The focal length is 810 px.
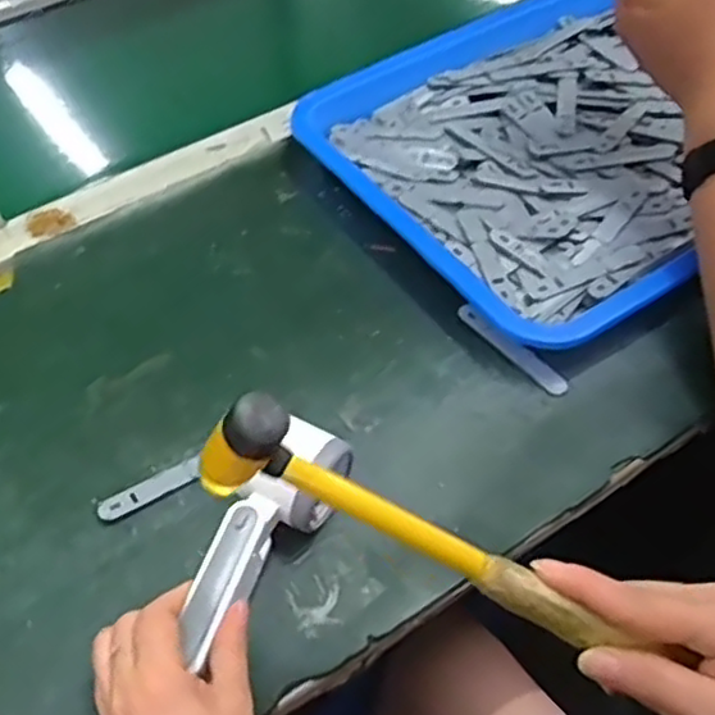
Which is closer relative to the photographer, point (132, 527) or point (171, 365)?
point (132, 527)

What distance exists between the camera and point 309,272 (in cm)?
62.3

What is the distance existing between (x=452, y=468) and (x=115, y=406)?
0.760 ft

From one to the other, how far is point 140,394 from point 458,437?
219 mm

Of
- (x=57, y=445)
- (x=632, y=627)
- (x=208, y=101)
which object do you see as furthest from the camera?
(x=208, y=101)

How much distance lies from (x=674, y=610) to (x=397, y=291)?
336mm

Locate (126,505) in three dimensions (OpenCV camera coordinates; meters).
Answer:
(-0.145, 0.093, 0.490)

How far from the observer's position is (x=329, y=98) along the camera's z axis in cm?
71.7

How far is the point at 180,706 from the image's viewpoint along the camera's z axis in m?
0.363

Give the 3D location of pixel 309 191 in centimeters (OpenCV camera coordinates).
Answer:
(-4.2, -13.8, 68.7)

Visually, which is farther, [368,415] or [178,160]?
[178,160]

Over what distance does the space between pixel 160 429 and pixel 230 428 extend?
0.242 metres

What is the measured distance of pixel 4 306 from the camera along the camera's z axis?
0.598 metres

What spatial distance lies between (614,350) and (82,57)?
183.3 cm

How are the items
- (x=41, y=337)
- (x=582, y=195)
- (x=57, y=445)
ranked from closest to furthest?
(x=57, y=445) < (x=41, y=337) < (x=582, y=195)

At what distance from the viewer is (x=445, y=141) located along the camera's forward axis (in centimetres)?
69.5

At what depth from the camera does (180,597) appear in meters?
0.411

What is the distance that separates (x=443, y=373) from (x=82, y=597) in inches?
11.06

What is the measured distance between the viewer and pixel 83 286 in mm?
609

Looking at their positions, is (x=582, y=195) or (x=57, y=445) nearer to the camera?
(x=57, y=445)

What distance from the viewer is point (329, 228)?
658 mm

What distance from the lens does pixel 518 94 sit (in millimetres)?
729

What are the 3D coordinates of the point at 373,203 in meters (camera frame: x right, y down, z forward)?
(0.011, -0.118, 0.632)
